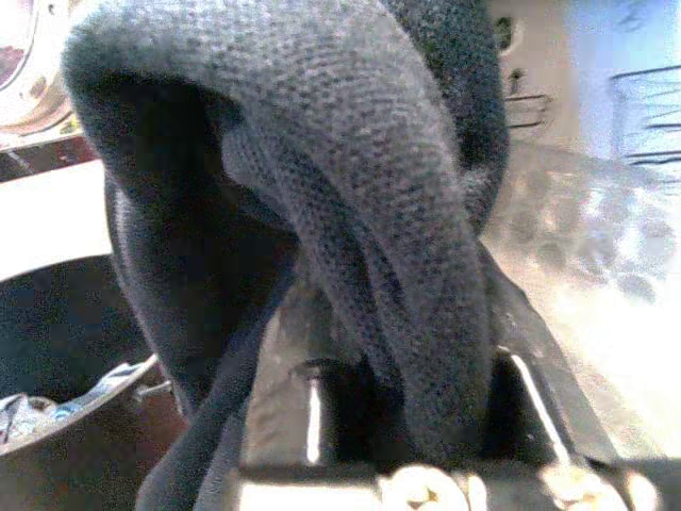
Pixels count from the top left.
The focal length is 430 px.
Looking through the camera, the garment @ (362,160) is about 5 centimetres away.
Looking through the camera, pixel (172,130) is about 7 centimetres away.
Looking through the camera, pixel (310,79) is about 5 centimetres away.
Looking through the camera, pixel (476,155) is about 7 centimetres away.
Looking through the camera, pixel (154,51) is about 5 centimetres away.
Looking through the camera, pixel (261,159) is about 6 centimetres away.
